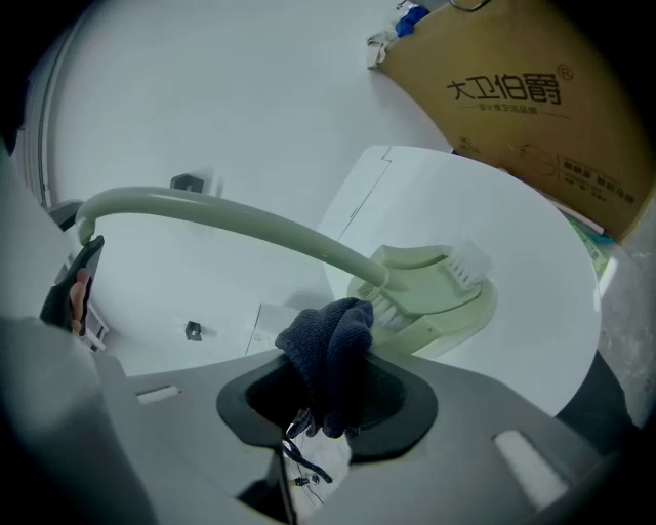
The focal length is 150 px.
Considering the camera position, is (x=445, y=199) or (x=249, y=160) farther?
(x=249, y=160)

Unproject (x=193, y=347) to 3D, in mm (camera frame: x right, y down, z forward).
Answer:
(-1550, 915, 1320)

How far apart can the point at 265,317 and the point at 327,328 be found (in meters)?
0.725

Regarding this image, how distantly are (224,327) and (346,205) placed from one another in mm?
1356

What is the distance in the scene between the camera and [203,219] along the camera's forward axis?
0.066 m

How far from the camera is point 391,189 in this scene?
30.8 centimetres

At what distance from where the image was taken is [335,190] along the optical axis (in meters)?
0.631

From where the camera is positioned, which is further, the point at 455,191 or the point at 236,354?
the point at 236,354

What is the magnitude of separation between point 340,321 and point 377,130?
0.731 m

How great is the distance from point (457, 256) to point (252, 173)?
68.4 centimetres

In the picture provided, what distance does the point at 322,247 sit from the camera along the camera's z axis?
88 millimetres

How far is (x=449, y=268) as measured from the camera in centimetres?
12.3

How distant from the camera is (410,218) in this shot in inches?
9.75

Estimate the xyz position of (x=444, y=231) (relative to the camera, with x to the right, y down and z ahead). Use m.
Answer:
(0.167, -0.052, 0.189)

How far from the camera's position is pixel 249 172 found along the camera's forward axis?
0.516m

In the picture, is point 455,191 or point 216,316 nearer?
point 455,191

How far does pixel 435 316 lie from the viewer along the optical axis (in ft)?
0.306

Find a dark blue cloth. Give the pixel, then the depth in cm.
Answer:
(329, 354), 8.1 cm
